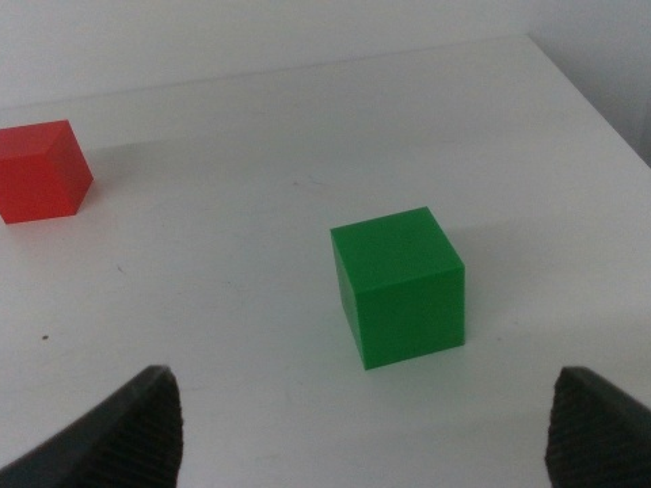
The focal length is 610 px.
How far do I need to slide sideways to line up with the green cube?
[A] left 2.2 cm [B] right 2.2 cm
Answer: B
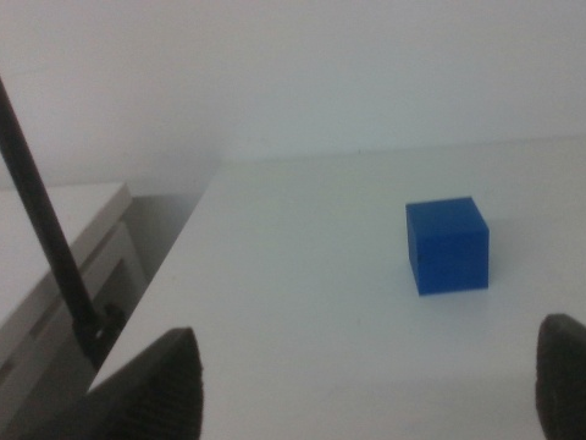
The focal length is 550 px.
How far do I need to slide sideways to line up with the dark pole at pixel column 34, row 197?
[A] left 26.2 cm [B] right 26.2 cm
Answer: A
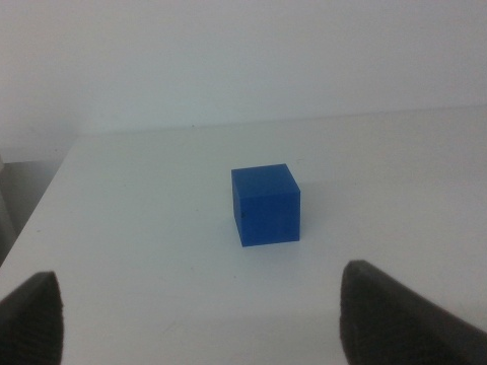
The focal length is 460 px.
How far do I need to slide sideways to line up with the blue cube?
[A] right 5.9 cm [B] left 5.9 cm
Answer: A
